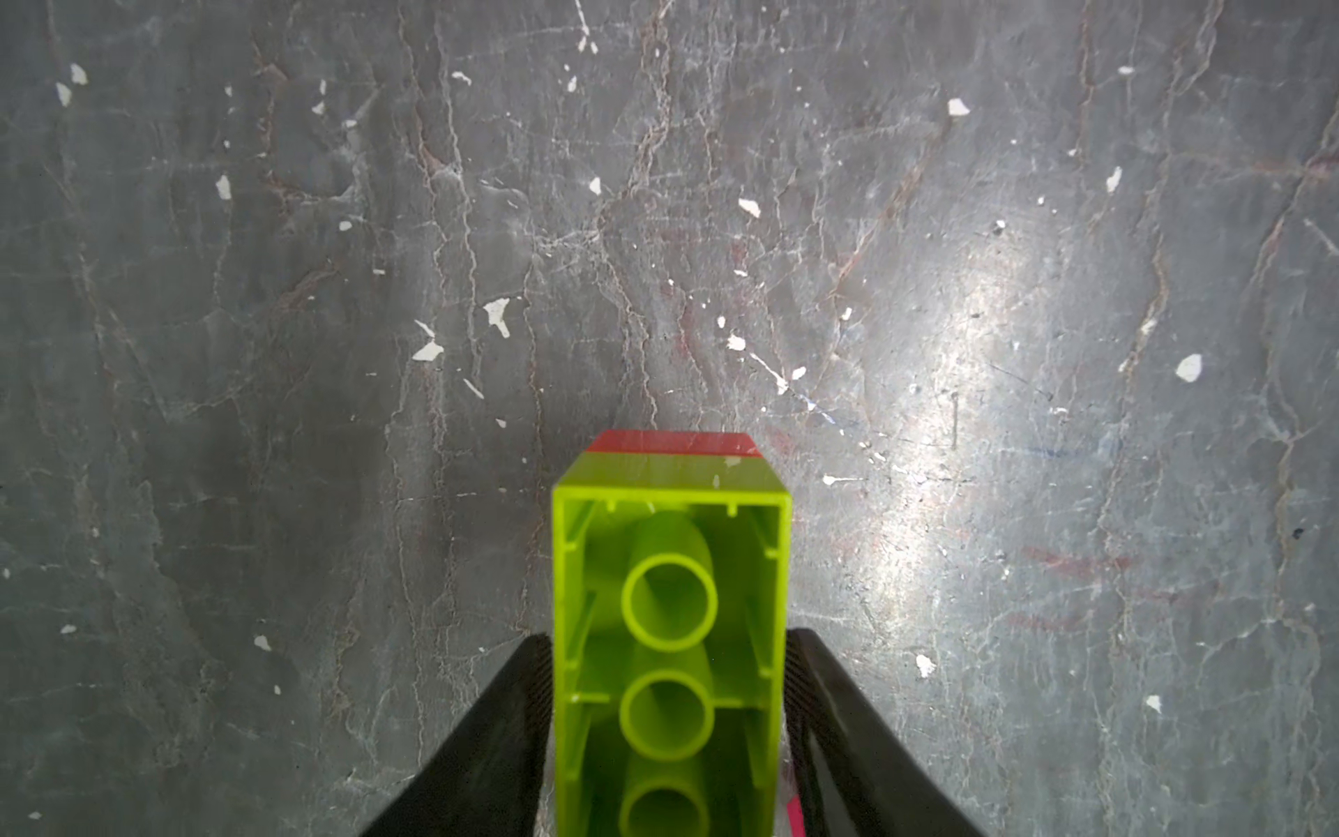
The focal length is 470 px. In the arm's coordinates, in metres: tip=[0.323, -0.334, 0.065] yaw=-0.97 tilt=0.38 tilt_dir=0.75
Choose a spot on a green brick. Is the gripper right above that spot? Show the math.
Green brick: pixel (694, 660)
Spot straight below the gripper: (668, 665)
Gap right in the picture ~ 0.005 m
Gap up in the picture ~ 0.013 m
Picture right, in the arm's axes = (cos(yaw), sin(yaw)) = (cos(-0.97), sin(-0.97)) = (0.565, -0.825)
Picture up, in the arm's axes = (-sin(yaw), cos(yaw)) = (0.825, 0.565)
Move = gap right * picture right + gap up * picture up = 0.005 * (0.565, -0.825) + 0.013 * (0.825, 0.565) = (0.014, 0.003) m
Target = tip + move = (0.323, -0.334) + (0.014, 0.003) = (0.337, -0.331) m
Length of the move = sqrt(0.014**2 + 0.003**2) = 0.014 m
Lined up (within 0.02 m)? 0.014 < 0.02, so yes
